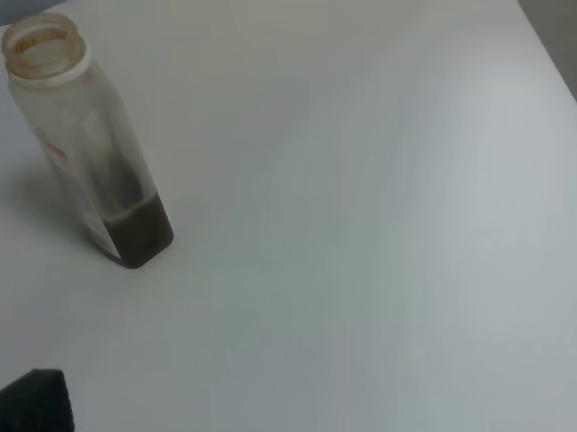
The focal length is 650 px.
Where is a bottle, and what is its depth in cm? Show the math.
Location: (89, 147)
Opposite edges: (48, 160), (129, 116)
Apparent span = sqrt((129 - 48)^2 + (160 - 116)^2) = 92 px
Actual span ≈ 5.1 cm
Depth = focal length * actual span / apparent span = 650 * 5.1 / 92 = 36.0 cm
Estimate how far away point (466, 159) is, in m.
0.48
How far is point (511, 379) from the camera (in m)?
0.37
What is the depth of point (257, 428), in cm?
35.7
